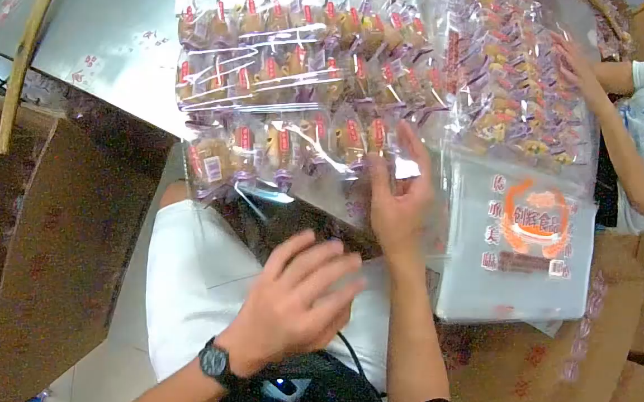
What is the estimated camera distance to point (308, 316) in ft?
0.942

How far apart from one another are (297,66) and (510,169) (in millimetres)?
371

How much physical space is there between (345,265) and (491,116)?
323mm

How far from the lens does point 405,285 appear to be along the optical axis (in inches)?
14.52

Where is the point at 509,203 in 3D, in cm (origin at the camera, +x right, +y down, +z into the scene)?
(30.5, -0.2, 50.0)

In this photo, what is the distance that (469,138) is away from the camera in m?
0.504

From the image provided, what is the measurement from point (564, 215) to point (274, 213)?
533 mm

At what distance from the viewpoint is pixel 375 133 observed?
1.344 feet

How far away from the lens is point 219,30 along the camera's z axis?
0.368 metres

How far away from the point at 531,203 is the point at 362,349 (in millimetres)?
376

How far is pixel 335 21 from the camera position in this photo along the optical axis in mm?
408

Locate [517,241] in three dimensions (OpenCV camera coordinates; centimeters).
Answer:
(32.6, 6.1, 50.3)

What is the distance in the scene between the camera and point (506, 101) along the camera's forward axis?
0.464 meters

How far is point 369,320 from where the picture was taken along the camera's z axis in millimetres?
527

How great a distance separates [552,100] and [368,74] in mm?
349

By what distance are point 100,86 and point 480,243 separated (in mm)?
593

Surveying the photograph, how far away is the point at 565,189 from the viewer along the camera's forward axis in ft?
1.762

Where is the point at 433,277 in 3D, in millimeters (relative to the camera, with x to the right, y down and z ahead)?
(159, 106, 461)
